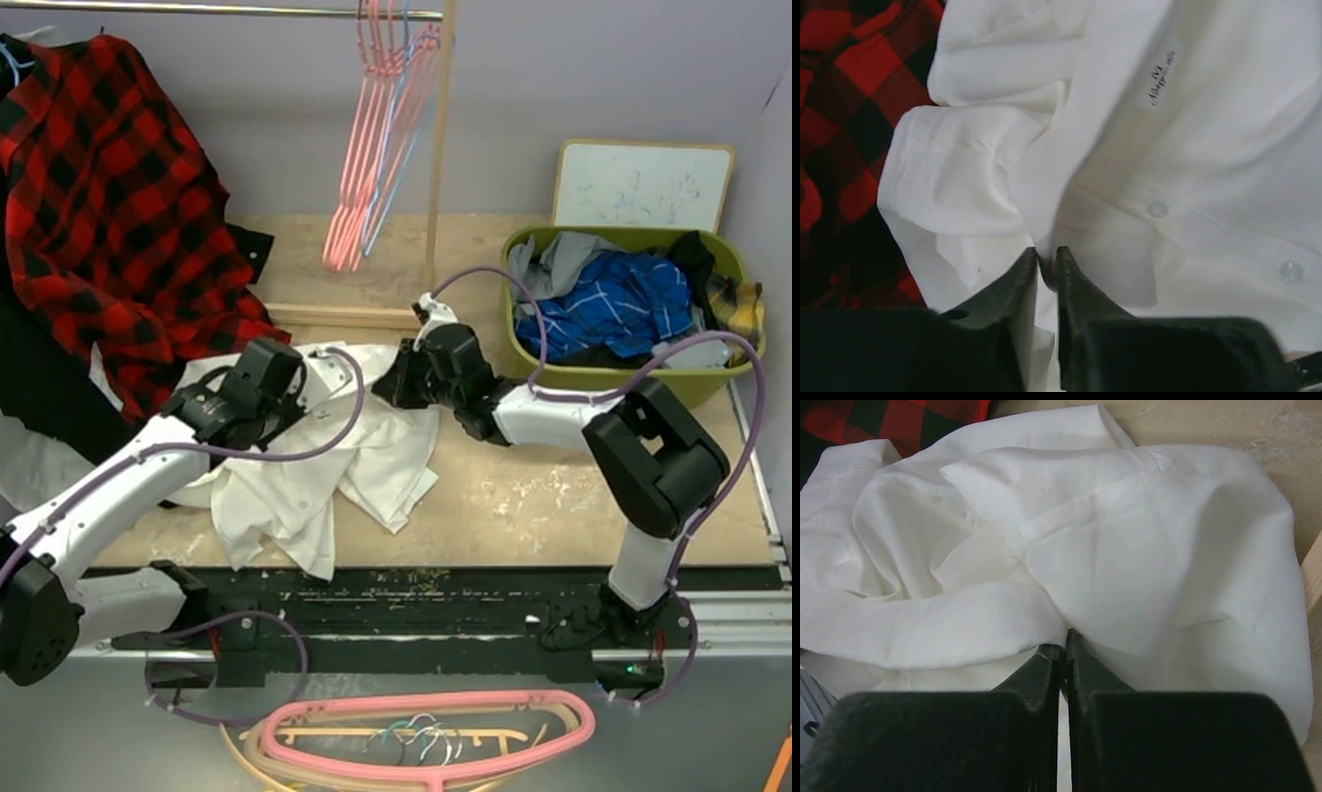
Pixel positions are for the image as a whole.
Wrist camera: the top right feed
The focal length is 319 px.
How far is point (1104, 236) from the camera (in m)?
0.176
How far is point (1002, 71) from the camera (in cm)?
16.6
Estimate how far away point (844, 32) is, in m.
0.232
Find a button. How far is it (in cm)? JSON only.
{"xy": [1156, 209], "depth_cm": 17.6}
